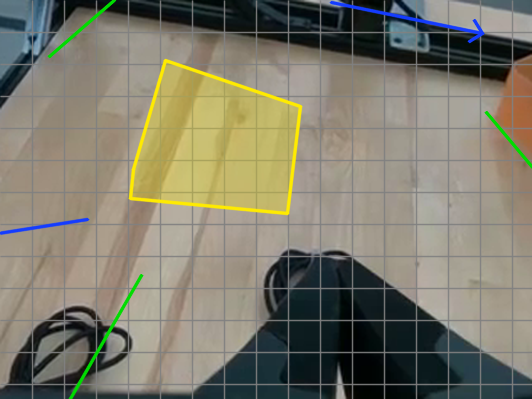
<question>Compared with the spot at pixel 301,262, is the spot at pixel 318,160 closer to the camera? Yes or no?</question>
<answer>No.</answer>
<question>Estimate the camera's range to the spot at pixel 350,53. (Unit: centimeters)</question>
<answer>66.1</answer>
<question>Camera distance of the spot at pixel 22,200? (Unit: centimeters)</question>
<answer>46.9</answer>
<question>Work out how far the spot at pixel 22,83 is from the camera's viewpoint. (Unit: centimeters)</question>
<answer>56.5</answer>
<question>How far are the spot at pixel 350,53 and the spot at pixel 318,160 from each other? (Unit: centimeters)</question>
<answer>19.4</answer>
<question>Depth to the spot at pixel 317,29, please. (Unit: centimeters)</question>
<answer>65.3</answer>
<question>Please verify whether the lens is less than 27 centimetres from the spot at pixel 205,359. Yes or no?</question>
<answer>No.</answer>
